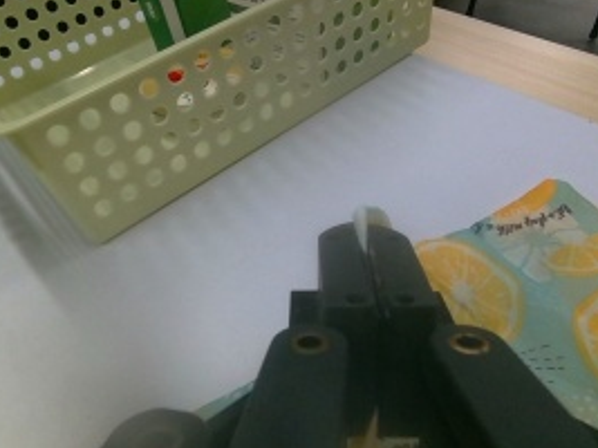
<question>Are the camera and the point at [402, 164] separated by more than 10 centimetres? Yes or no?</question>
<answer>Yes.</answer>
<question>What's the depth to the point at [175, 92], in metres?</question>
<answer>0.237 metres.</answer>
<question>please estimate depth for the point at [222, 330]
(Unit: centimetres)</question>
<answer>21.2 centimetres.</answer>
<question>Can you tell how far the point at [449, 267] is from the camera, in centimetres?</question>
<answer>21.2 centimetres.</answer>
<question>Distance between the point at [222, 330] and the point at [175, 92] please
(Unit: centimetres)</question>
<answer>11.5 centimetres.</answer>
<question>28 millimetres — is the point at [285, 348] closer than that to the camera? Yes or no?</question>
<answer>No.</answer>
